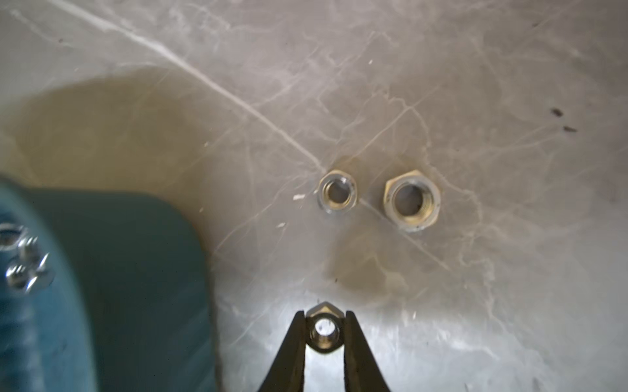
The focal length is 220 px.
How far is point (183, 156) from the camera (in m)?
0.13
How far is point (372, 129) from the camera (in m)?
0.11
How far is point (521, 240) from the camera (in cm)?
10.2
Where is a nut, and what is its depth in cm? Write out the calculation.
Location: (413, 222)
Endpoints: (401, 175), (423, 228)
Span in pixels = √((423 − 401)² + (228 − 175)²) = 57 px
Physical span ≈ 2.4 cm
Distance = focal length × physical span ÷ span in pixels = 220 × 2.4 ÷ 57 = 9.3 cm
